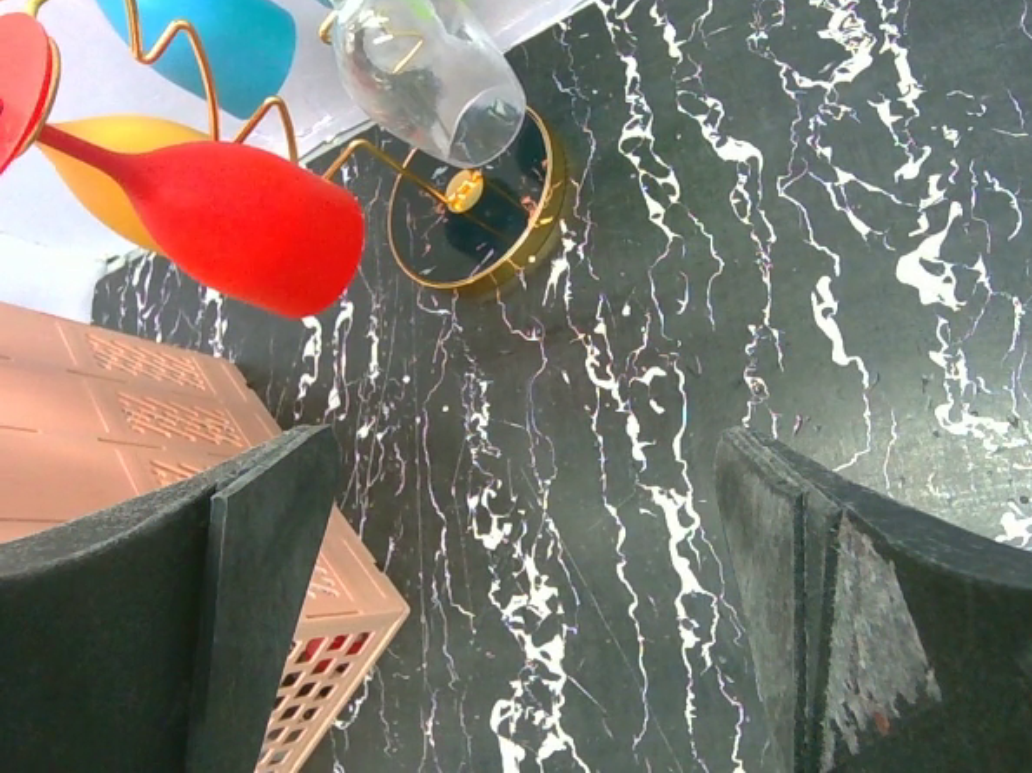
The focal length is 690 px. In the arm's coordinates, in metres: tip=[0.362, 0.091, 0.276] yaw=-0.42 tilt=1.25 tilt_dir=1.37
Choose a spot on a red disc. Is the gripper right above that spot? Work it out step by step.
Red disc: at (28, 65)
Spot straight below the gripper: (799, 520)
Offset right in the image ≈ -0.175 m
Offset up in the image ≈ 0.144 m
Image right, in the arm's axes = (cos(yaw), sin(yaw)) = (cos(-0.42), sin(-0.42)) = (0.913, -0.408)
Image up, in the arm's axes = (-sin(yaw), cos(yaw)) = (0.408, 0.913)
Move = offset right × image right + offset up × image up = -0.175 × (0.913, -0.408) + 0.144 × (0.408, 0.913) = (-0.101, 0.203) m
New position = tip + move = (0.362, 0.091) + (-0.101, 0.203) = (0.261, 0.294) m
Length of the move = √((-0.101)² + 0.203²) = 0.227 m
Lined up (within 0.02 m)? 0.227 ≥ 0.02, so no
